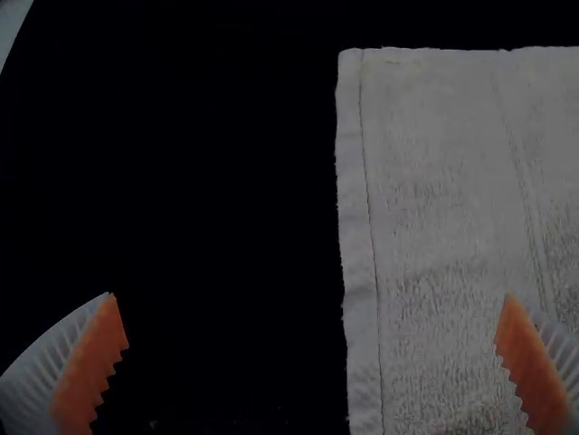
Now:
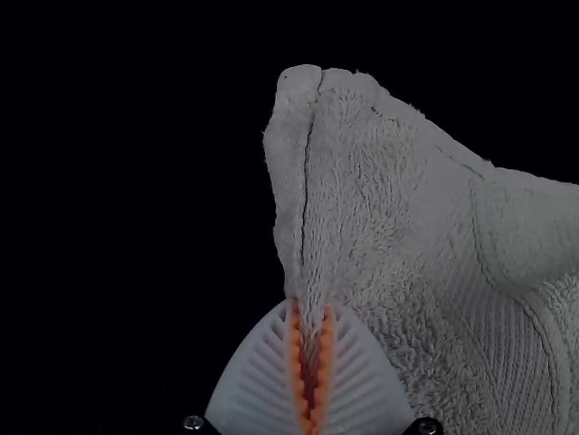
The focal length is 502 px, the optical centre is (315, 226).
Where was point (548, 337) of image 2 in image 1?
out of view
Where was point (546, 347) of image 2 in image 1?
out of view
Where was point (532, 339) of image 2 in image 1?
out of view
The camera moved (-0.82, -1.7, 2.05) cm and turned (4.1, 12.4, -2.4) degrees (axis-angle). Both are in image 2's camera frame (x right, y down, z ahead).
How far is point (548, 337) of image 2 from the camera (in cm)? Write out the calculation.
Match in image 1: out of view, so can't triangulate
Depth ≈ 15.4 cm
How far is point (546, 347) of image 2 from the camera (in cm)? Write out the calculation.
Match in image 1: out of view, so can't triangulate
Depth ≈ 15.2 cm
